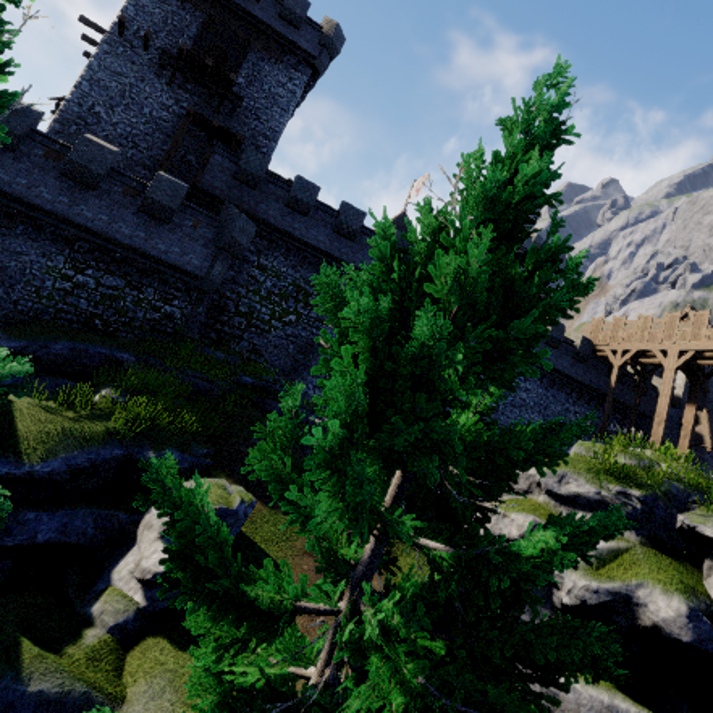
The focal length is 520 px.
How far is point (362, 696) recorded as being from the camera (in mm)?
3948

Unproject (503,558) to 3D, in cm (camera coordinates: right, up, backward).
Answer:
(122, -163, -432)

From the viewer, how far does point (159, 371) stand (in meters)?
20.4

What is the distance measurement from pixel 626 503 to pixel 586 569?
82.9 inches

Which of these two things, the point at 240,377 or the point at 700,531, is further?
the point at 240,377

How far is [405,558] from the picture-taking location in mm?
17722

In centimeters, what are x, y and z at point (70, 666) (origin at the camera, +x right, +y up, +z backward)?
(-505, -548, -1061)

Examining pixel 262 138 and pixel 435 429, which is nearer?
pixel 435 429

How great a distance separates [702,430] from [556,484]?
31.3m

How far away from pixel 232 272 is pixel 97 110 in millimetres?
10457

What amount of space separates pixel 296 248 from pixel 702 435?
33.3 metres

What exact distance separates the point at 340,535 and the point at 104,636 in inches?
303

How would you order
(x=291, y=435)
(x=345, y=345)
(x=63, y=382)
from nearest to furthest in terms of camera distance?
(x=345, y=345) < (x=291, y=435) < (x=63, y=382)

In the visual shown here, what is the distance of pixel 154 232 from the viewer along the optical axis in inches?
908

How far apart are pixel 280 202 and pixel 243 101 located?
6.66 meters

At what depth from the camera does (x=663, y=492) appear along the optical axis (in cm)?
1431

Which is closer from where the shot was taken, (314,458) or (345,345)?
(314,458)

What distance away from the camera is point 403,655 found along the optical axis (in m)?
4.23

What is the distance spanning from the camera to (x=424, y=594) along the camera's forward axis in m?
4.77

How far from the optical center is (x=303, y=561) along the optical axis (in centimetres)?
1522

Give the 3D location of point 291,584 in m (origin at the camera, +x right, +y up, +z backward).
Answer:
(-0.54, -1.99, -4.93)

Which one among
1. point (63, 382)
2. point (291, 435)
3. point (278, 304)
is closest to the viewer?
point (291, 435)

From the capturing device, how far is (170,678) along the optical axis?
10.9 m
